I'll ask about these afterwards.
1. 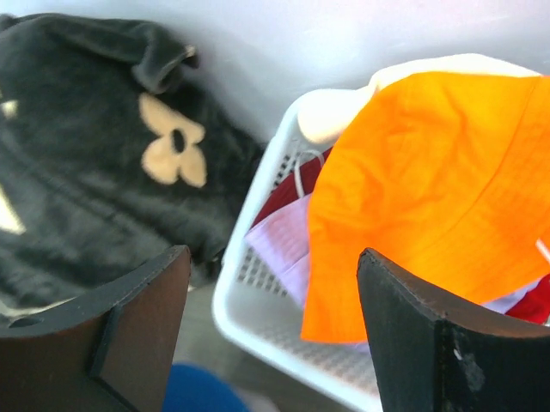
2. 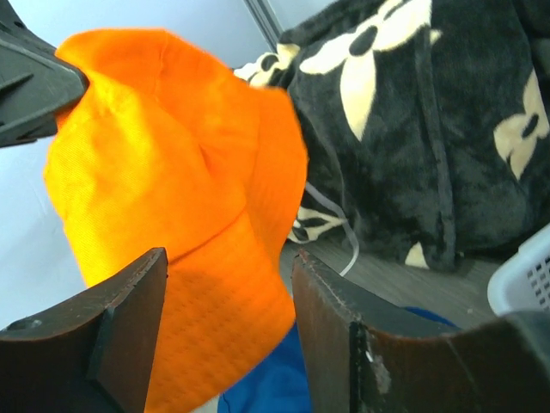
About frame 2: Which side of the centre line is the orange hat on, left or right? Left
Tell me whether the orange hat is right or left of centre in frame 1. Right
